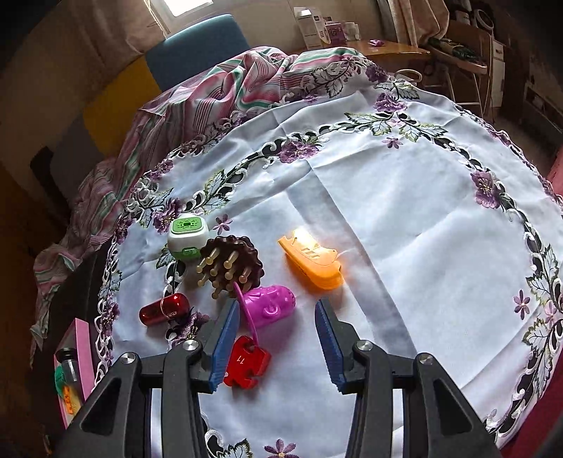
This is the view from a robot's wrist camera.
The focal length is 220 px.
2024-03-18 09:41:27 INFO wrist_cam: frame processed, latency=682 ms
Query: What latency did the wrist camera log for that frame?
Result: 682 ms
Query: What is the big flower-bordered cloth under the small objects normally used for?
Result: It is normally used to cover and protect a table or a similar surface.
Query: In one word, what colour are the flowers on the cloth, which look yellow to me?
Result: Purple
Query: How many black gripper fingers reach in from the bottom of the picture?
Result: There are two black gripper fingers.
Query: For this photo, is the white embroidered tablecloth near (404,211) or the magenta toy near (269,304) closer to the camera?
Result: magenta toy
